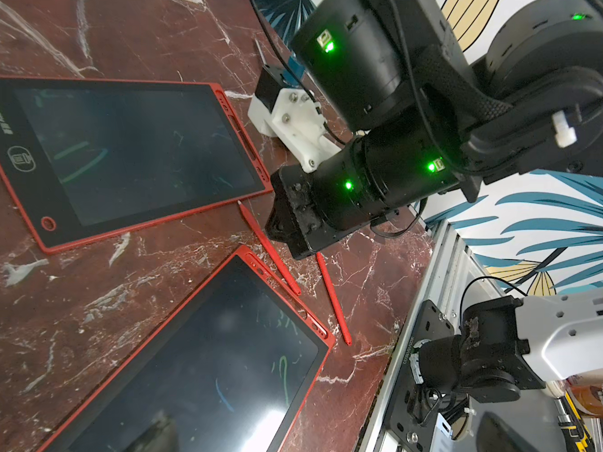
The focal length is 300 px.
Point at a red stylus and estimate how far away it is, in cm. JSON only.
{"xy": [245, 212], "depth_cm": 33.7}
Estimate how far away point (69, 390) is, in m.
0.20
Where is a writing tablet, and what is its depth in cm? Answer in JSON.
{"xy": [224, 369], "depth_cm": 26.4}
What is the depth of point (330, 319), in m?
0.36
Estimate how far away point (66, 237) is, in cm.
22.9
